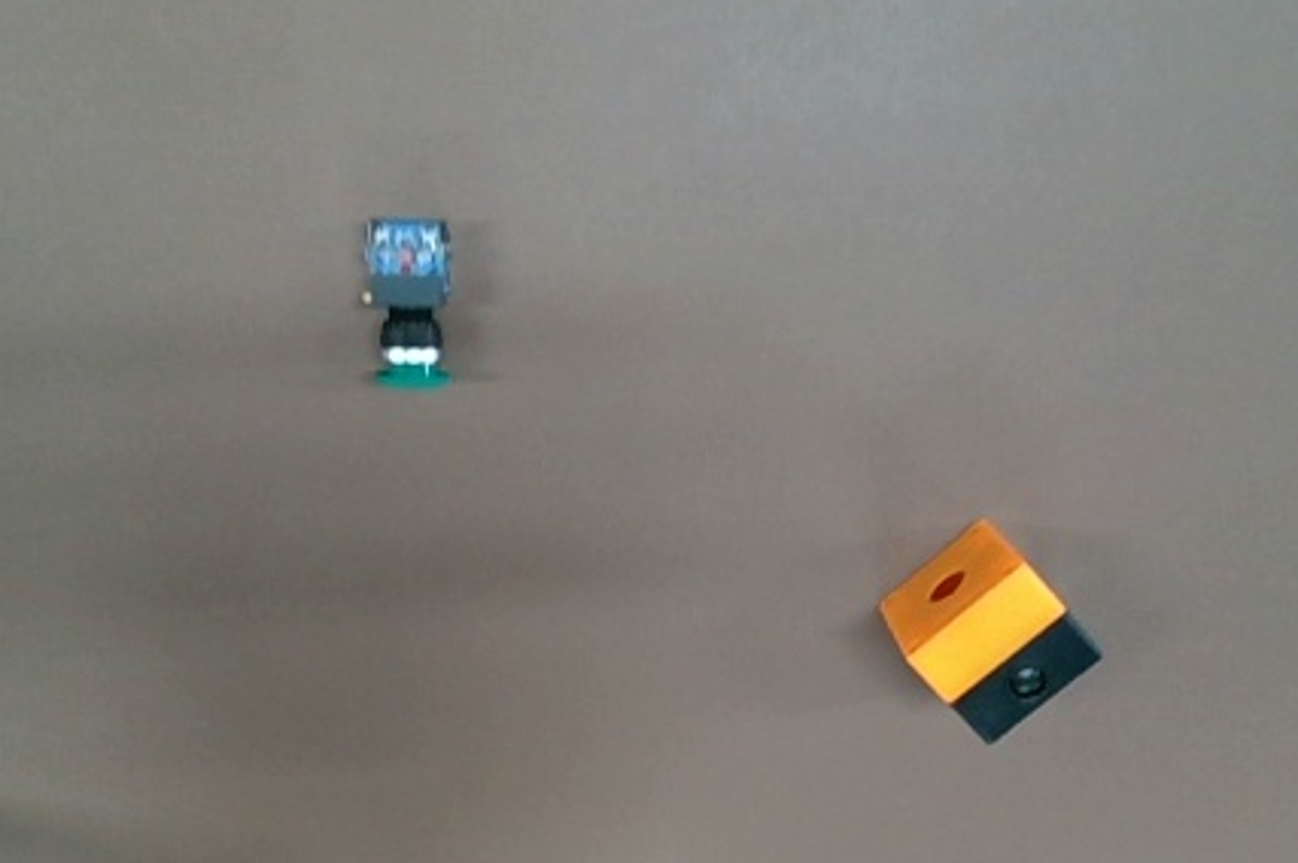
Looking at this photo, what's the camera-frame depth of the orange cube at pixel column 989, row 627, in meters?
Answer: Approximately 0.553 meters.
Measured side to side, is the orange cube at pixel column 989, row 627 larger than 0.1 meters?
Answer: No.
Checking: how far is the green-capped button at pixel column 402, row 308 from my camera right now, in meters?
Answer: Looks like 0.556 meters.
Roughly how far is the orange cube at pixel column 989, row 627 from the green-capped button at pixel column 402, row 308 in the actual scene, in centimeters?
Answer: It's about 31.5 centimeters.
